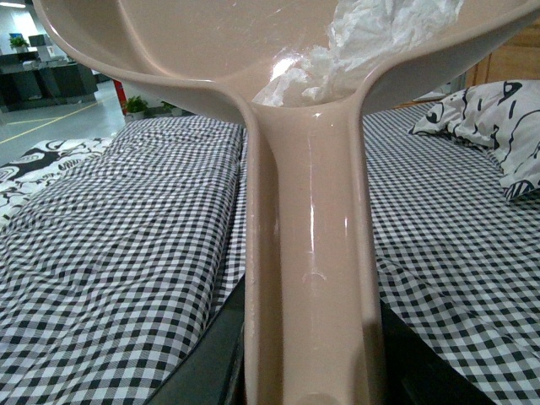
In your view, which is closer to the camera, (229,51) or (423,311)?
(229,51)

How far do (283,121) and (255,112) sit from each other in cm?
1.3

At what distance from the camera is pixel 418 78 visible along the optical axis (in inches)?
3.69

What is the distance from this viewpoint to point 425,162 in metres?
0.985

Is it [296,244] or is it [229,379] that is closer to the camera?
[229,379]

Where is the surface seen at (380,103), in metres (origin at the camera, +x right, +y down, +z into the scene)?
(0.034, -0.031, 0.101)

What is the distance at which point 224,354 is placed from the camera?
2.54 inches

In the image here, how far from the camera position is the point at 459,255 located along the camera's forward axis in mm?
602

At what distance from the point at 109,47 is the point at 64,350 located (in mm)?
155

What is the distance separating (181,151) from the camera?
41.42 inches

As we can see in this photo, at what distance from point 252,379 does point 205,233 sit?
58.7 cm

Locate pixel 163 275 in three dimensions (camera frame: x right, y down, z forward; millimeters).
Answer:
(-164, 106, 518)

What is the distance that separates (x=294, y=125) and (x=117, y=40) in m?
0.131

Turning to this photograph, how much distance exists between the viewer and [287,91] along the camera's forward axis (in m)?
0.146

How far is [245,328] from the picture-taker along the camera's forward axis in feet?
0.234

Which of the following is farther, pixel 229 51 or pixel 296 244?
pixel 229 51

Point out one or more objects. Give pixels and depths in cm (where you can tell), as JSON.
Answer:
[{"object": "crumpled white trash", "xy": [354, 46]}, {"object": "pinkish-beige dustpan", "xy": [308, 219], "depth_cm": 8.8}]

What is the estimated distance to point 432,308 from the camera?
494mm
